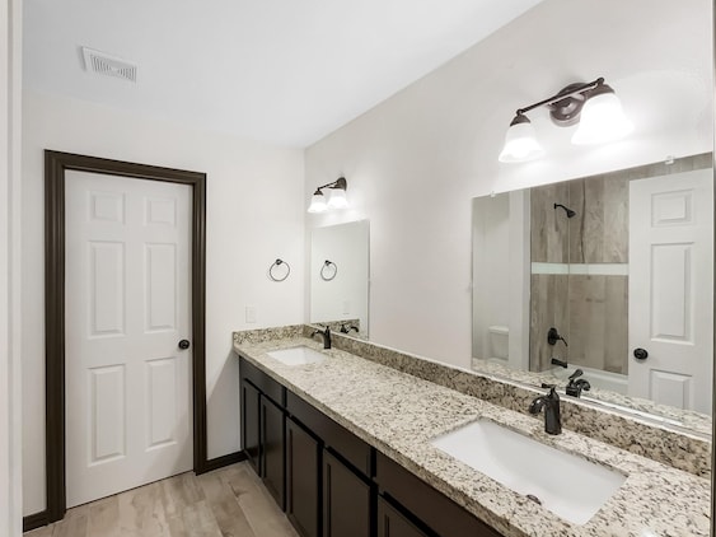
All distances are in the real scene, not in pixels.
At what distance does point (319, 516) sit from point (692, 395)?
149 centimetres

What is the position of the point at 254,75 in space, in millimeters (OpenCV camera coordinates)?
(-545, -1012, 1878)

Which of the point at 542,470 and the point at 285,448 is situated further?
the point at 285,448

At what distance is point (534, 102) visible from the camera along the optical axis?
1387 millimetres

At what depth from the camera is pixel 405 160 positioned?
197cm

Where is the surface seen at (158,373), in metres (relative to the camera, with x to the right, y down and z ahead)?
(-1.37, 0.72, 2.35)

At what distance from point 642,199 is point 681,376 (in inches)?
22.0

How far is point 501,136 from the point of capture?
4.91 ft

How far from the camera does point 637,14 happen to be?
1.13m

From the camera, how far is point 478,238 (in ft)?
5.23

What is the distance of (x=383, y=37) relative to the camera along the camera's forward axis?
1580 millimetres

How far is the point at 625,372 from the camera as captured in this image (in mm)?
1158

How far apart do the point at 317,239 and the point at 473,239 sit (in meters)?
1.47

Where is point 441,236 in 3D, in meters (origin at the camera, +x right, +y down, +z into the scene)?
(0.42, -0.16, 1.76)

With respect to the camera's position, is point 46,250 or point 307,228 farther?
point 307,228

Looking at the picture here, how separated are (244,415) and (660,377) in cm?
235

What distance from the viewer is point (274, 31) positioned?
1538mm

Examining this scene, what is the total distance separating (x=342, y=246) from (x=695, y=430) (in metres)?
1.97

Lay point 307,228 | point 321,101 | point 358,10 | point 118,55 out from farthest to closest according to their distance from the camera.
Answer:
point 307,228, point 321,101, point 118,55, point 358,10

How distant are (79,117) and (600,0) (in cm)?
263

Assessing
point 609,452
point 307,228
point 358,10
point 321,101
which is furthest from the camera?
point 307,228

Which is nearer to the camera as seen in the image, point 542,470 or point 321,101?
point 542,470

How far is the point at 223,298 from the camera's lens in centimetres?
255
